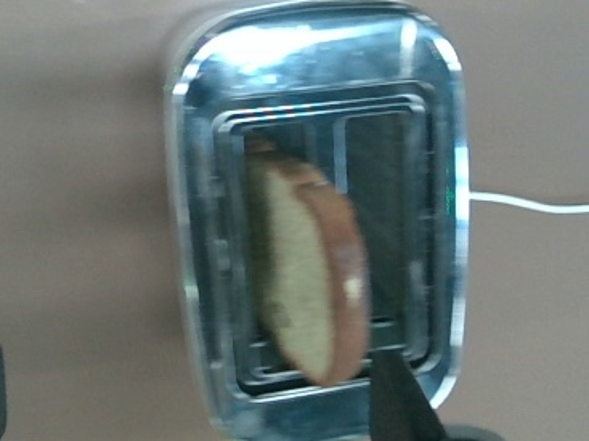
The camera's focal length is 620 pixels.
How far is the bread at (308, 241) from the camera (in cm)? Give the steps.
Real span ≈ 10.7 cm
Opposite edges: (306, 164), (313, 382)
Span in the image = √((313 − 306)² + (382 − 164)²) = 218 px
Depth = focal length × real span / span in the image = 620 × 10.7 / 218 = 30.4 cm
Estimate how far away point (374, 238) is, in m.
0.39
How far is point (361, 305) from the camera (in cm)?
27.6
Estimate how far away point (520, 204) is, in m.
0.55
